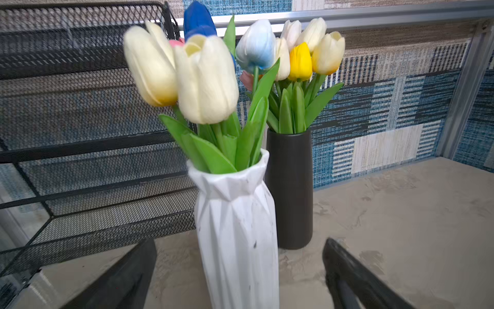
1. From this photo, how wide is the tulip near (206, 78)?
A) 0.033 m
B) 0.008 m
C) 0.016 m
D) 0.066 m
A
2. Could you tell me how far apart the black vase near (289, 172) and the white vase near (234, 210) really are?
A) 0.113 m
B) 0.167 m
B
